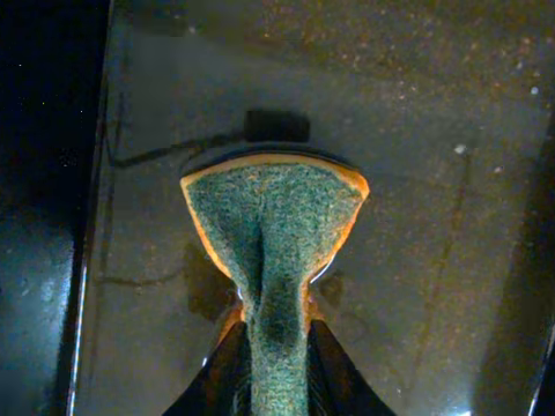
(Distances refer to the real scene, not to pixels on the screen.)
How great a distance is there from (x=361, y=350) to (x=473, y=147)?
0.271 feet

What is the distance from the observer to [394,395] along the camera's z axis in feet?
0.46

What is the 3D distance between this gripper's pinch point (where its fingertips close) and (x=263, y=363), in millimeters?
8

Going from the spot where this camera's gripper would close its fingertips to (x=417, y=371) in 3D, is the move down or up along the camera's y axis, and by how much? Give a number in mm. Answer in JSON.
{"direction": "down", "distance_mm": 27}

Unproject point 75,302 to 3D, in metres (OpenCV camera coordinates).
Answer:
(-0.070, 0.033, 0.130)

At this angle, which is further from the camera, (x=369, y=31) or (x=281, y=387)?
(x=369, y=31)

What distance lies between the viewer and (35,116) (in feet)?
0.31

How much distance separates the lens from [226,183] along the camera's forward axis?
0.11 meters

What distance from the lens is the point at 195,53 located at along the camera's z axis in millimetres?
121

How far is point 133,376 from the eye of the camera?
13.6 centimetres

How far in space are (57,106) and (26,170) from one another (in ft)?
0.07

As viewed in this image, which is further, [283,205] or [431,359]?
[431,359]

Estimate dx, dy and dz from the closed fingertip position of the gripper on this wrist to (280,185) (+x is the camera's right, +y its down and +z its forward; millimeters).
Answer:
(1, -40, 11)

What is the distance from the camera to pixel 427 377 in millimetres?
139

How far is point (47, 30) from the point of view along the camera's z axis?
0.10 m

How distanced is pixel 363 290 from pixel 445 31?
92 mm

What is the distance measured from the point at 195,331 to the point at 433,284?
0.285 ft

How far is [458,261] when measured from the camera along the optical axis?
13.3 cm

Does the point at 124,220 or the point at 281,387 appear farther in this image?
the point at 124,220

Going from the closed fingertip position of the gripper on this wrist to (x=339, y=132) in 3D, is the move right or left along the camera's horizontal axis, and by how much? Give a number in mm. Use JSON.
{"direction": "right", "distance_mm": 20}

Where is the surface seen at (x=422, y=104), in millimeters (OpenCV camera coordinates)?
(49, -35, 125)

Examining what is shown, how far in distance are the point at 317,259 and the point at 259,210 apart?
2.1cm

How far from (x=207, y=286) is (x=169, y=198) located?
0.109ft

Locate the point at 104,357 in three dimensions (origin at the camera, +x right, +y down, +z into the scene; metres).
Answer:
(-0.062, 0.054, 0.135)

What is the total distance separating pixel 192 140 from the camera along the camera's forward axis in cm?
12.5
